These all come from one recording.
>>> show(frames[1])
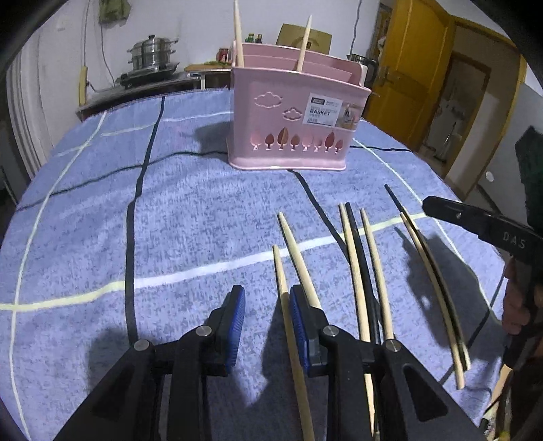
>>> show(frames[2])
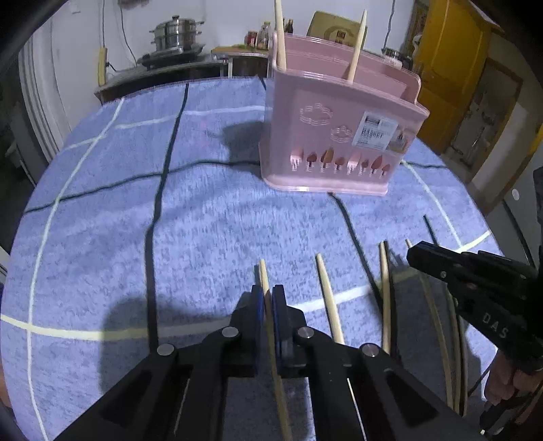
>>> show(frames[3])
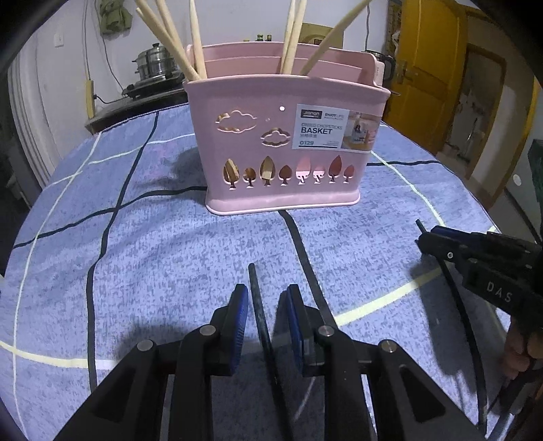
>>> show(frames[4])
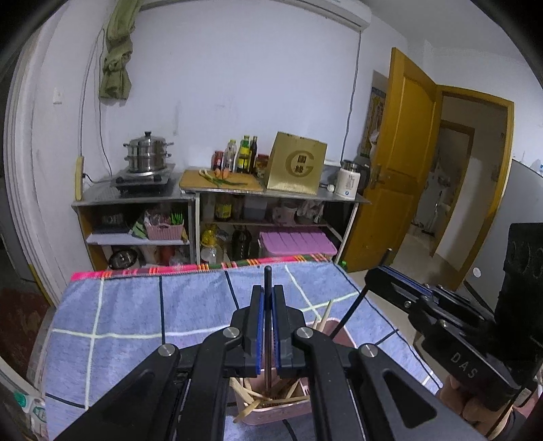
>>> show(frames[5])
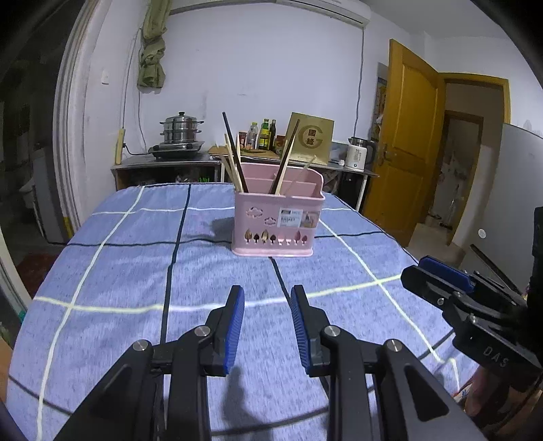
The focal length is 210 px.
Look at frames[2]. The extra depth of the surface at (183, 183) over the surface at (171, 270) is five centimetres.
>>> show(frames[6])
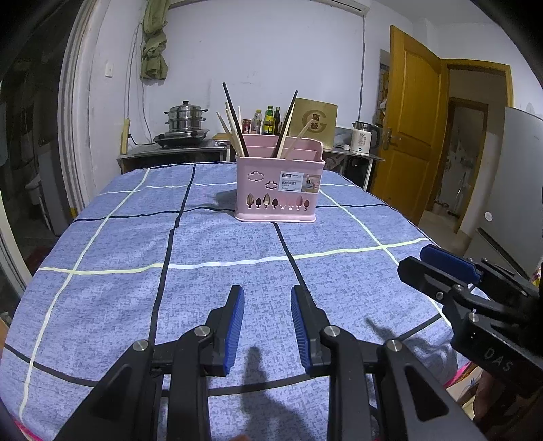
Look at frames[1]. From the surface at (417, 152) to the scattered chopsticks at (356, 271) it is three hundred fifty-six centimetres.
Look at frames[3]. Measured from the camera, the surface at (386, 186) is twenty centimetres away.
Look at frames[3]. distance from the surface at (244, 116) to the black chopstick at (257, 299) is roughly eleven centimetres
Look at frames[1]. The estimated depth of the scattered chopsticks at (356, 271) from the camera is fifteen centimetres.
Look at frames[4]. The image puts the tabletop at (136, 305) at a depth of thirty-six centimetres.
